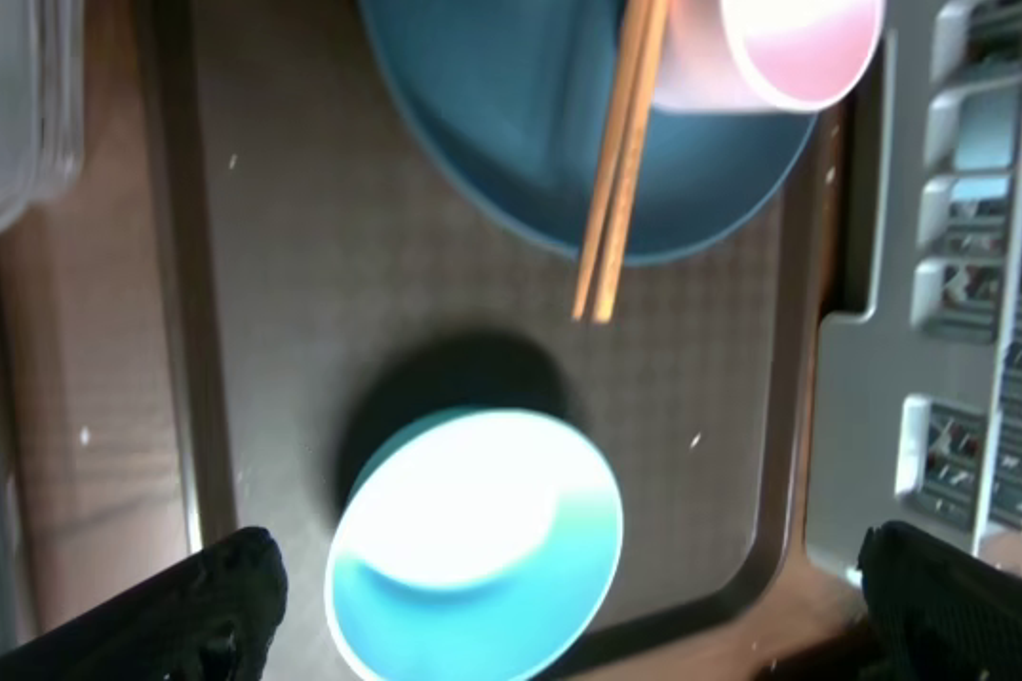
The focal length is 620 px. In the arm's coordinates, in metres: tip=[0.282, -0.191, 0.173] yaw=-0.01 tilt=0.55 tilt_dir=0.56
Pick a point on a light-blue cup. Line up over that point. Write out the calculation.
Light-blue cup: at (484, 626)
Spot straight below the gripper: (364, 355)
Gap right in the image ≈ 0.042 m
Gap up in the image ≈ -0.124 m
Image right, in the arm's axes = (cos(yaw), sin(yaw)) = (cos(-0.01), sin(-0.01)) = (1.000, -0.010)
Image up, in the arm's axes = (-sin(yaw), cos(yaw)) = (0.010, 1.000)
Move = gap right × image right + gap up × image up = 0.042 × (1.000, -0.010) + (-0.124) × (0.010, 1.000) = (0.041, -0.124) m
Target = tip + move = (0.282, -0.191) + (0.041, -0.124) = (0.323, -0.315) m
Length of the move = √(0.041² + (-0.124)²) = 0.131 m
Lined up before moving (within 0.02 m)? 0.131 ≥ 0.02, so no
